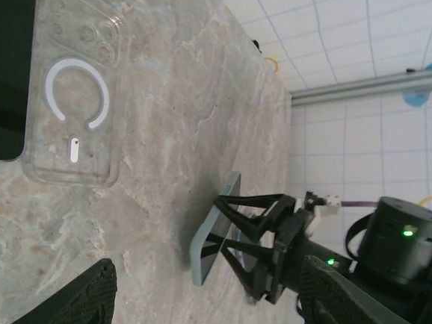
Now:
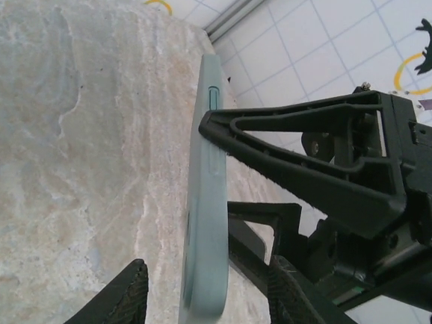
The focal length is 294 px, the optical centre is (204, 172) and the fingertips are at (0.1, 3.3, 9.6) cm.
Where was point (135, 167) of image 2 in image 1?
[221, 177]
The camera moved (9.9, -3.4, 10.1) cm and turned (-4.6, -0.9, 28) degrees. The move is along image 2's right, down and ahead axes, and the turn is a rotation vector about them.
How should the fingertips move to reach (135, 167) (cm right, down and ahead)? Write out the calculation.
In image 1: (221, 177)
Lens distortion: small
Corrected for the turn = (221, 177) rotated by (4.6, 0.9, -28) degrees = (220, 145)
Disparity in x = 220 − 135 = 85 px
Pixels from centre = 220 − 204 = 16 px
Depth = (focal length × move right − pixels from centre × move ahead) ÷ disparity = (294 × 9.9 − 16 × 10.1) ÷ 85 = (2910.6 − 161.6) ÷ 85 = 2749 ÷ 85 = 32.3 cm
Right of the camera = (x − centre x) × depth ÷ focal length = (135 − 204) × 32.3 ÷ 294 = -7.6 cm
Down from the camera = (y − centre y) × depth ÷ focal length = (167 − 172) × 32.3 ÷ 294 = -0.5 cm
Offset = (right, down, depth) − fingertips = (-7.6, -0.5, 32.3) − (0.1, 3.3, 9.6) = (-7.7, -3.8, 22.7) cm
Between the fingers? no
